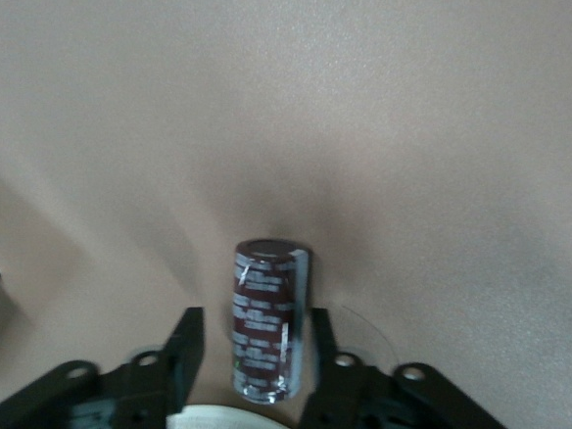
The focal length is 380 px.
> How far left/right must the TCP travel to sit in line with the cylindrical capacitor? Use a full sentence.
With respect to the gripper tips, the lateral displacement of the cylindrical capacitor is 0.6cm to the right.
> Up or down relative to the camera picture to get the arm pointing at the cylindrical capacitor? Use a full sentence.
Judging by the wrist camera, the tool tip reaches alignment with the cylindrical capacitor by moving up.
